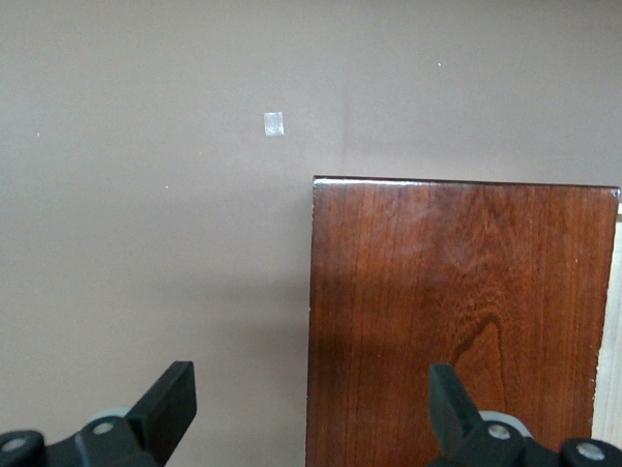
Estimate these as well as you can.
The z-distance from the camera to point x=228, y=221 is 0.54 m.
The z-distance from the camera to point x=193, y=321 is 0.56 m.
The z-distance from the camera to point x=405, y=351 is 0.34 m.
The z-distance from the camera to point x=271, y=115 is 0.53 m.
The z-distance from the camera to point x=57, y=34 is 0.53 m.
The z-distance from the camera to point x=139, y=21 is 0.53 m.
